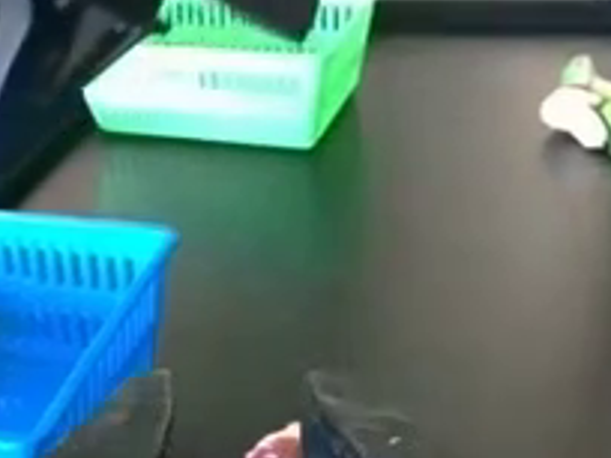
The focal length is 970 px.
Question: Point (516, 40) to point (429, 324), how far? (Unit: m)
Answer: It's about 0.303 m.

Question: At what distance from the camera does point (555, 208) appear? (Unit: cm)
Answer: It's roughly 44.9 cm from the lens.

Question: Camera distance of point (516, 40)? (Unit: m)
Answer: Approximately 0.625 m.

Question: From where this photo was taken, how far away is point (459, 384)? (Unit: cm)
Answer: 34.6 cm or so.

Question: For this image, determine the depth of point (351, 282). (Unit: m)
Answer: It's about 0.402 m away.

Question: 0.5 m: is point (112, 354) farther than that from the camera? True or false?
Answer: false

